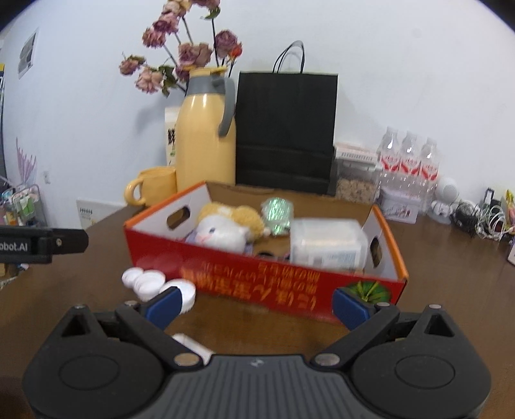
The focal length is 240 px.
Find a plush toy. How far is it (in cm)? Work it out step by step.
Position in the image: (244, 216)
Edge pixels: (202, 208), (269, 231)
Span in pixels = sqrt((269 - 202)^2 + (231 - 208)^2) = 71 px
Actual span: about 10.8 cm
Distance = focal length * actual span / span in pixels = 240 * 10.8 / 71 = 36.5 cm
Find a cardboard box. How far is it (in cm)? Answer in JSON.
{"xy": [277, 285], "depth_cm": 23.3}
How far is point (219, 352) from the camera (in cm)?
20.2
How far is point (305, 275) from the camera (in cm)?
21.7
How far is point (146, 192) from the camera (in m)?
0.505
